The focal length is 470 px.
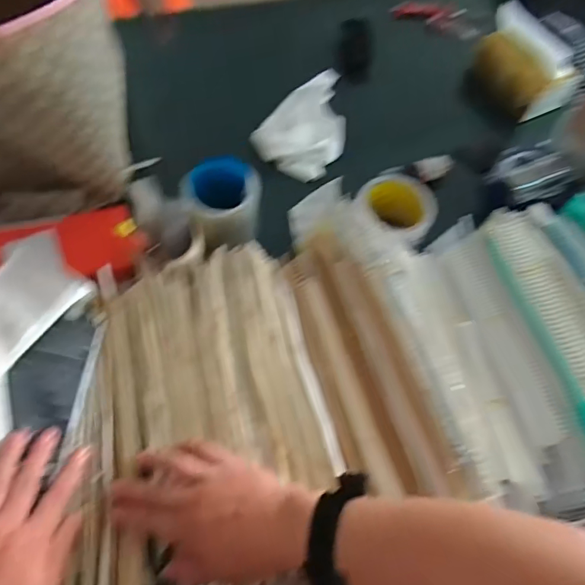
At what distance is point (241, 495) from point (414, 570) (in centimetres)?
14.1

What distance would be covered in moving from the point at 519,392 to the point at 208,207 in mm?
421

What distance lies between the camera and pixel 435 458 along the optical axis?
46.8 centimetres

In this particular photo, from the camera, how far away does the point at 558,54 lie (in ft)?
2.347

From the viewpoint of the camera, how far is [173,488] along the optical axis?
39.6 cm

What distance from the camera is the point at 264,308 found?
0.532 metres

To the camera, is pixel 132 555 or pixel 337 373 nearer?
pixel 132 555

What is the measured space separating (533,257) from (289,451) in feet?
1.238

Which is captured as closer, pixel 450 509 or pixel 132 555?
pixel 450 509

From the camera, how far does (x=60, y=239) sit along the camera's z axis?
0.585 m

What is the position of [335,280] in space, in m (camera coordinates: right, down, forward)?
(0.052, -0.015, 0.561)

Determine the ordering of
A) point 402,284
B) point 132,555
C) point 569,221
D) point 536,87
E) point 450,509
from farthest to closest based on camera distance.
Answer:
point 536,87 → point 569,221 → point 402,284 → point 132,555 → point 450,509

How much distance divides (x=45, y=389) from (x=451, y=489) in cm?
40.6

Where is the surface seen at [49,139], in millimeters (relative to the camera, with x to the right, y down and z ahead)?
(-268, -169, 514)

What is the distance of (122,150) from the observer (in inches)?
27.65

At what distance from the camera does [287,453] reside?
46.2cm

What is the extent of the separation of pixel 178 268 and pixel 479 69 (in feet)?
2.203

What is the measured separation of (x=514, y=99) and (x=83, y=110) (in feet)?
2.272

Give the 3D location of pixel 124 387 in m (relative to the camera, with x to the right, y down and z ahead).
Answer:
(-0.173, 0.098, 0.484)

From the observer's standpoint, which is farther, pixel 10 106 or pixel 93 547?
pixel 10 106

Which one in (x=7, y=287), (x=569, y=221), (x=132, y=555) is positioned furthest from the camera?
(x=569, y=221)

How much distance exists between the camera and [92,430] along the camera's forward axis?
45.8 centimetres

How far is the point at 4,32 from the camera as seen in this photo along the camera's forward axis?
15.64 inches
